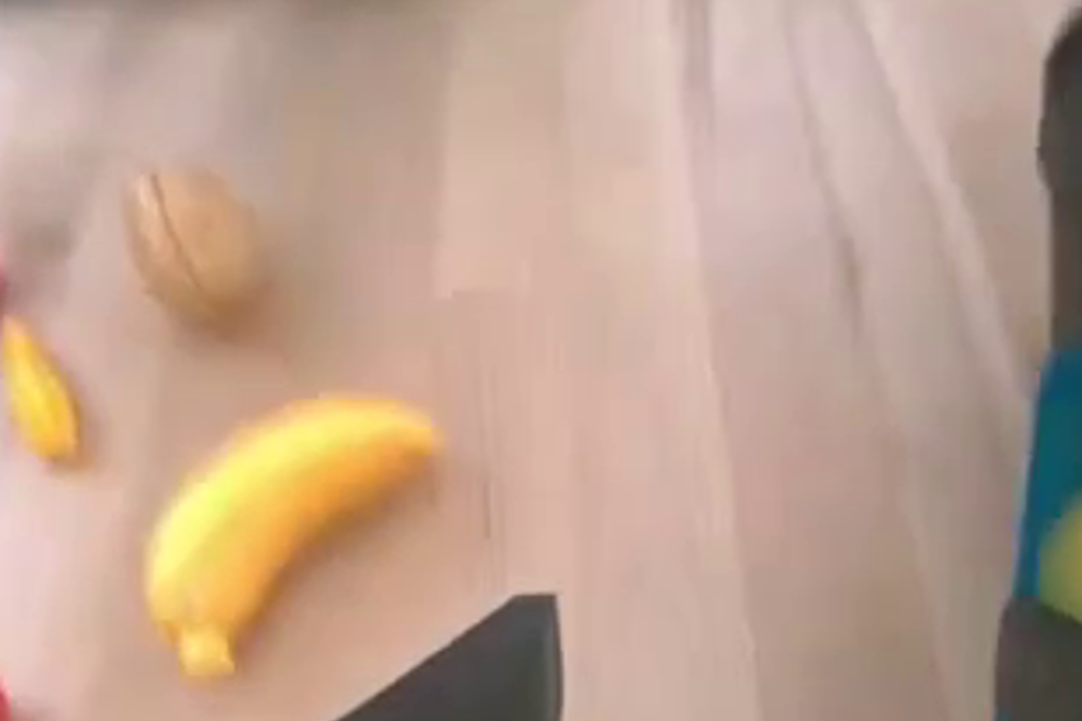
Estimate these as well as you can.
If the tan potato is the target, which direction of camera turn would worsen the aim, right or left?
=> Right.
To move the tan potato to the centre of the picture, should it be slid right or left?
=> Right.
